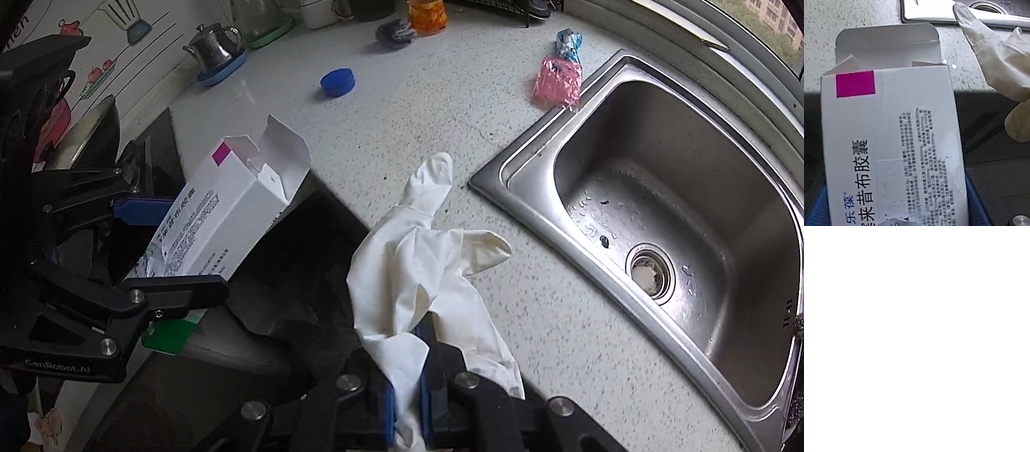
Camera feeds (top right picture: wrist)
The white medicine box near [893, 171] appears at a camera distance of 9.5 centimetres.
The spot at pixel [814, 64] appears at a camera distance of 24.2 centimetres.
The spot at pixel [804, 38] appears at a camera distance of 25.2 centimetres.
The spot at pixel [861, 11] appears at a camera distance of 27.3 centimetres.
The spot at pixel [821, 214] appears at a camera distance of 8.6 centimetres.
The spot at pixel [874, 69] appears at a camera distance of 10.9 centimetres.
